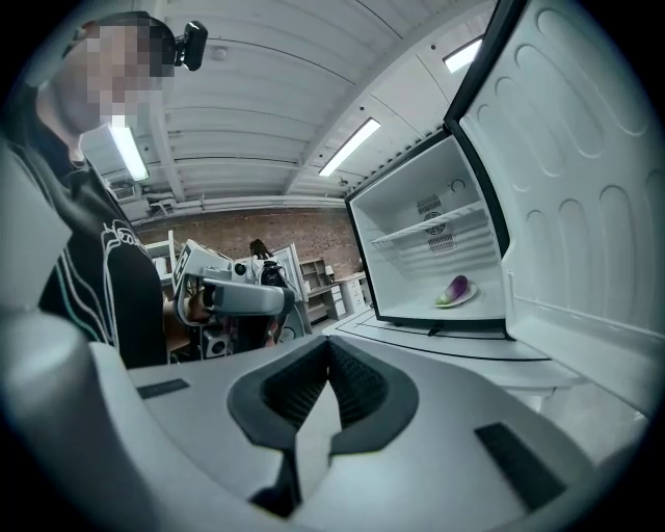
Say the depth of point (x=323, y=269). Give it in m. 3.411 metres
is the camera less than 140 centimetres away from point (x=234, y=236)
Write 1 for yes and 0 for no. 0
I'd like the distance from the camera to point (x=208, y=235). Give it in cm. 233.0 centimetres
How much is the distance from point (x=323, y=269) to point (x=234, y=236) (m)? 1.909 metres
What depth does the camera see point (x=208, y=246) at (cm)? 230.3 centimetres
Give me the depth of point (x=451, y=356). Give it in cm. 27.1 centimetres
